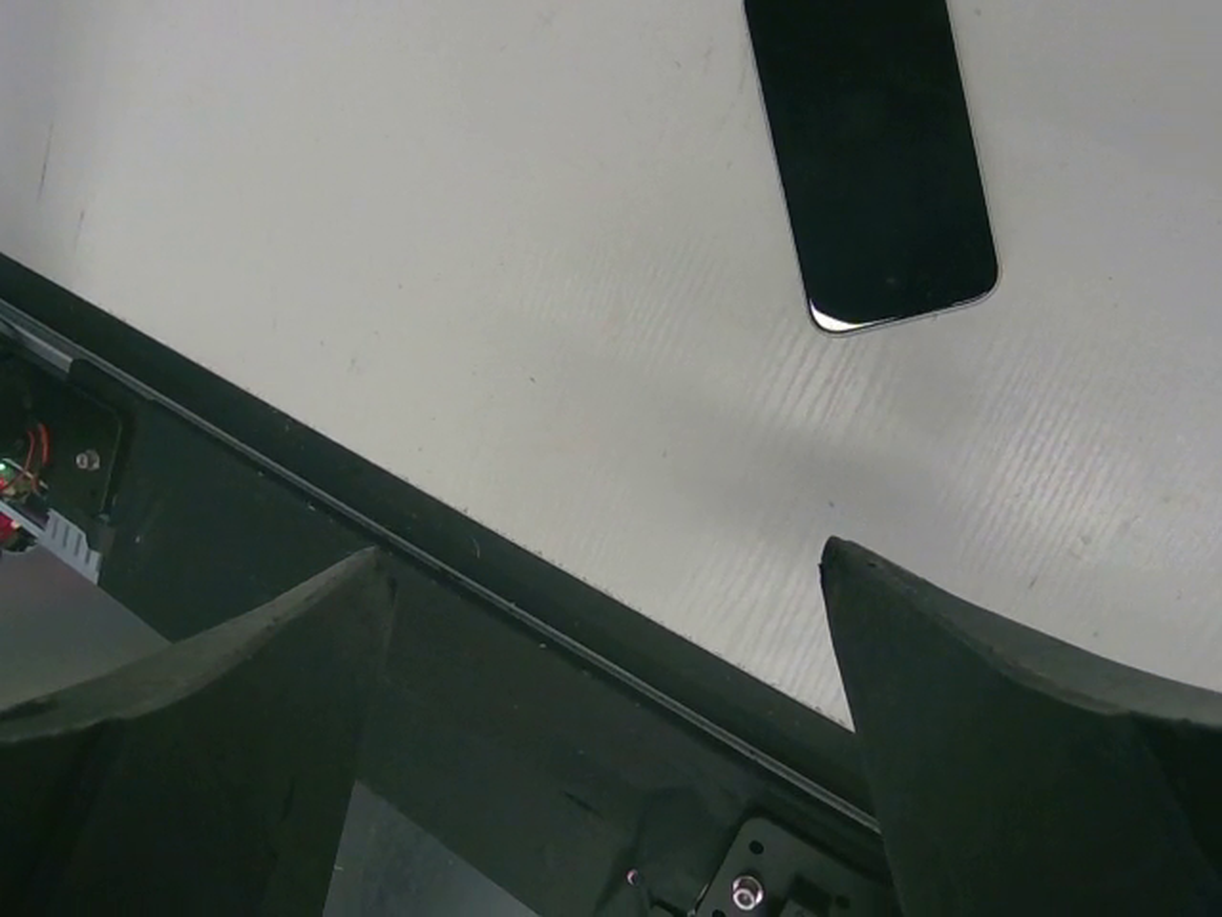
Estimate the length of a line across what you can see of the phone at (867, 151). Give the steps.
Real span ≈ 6.9 cm
Edges: (779, 169), (970, 130)
Apparent span = √((970 - 779)² + (169 - 130)²) = 195 px
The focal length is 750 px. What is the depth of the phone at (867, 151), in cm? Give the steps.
Distance = focal length · real span / apparent span = 750 · 6.9 / 195 = 26.5 cm
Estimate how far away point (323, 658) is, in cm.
11.3
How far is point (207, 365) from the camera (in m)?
0.42
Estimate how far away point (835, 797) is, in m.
0.32
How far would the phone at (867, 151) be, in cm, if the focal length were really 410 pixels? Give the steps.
Distance = focal length · real span / apparent span = 410 · 6.9 / 195 = 14.5 cm
